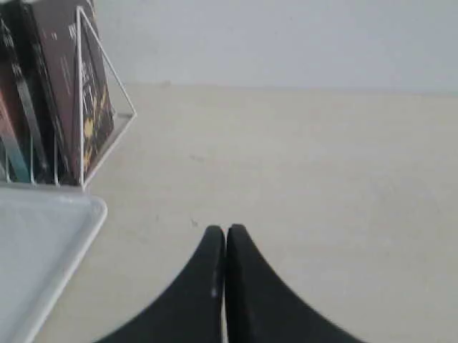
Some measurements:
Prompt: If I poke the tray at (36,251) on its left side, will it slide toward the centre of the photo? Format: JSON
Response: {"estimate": "yes"}

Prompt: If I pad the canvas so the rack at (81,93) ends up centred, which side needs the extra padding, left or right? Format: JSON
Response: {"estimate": "left"}

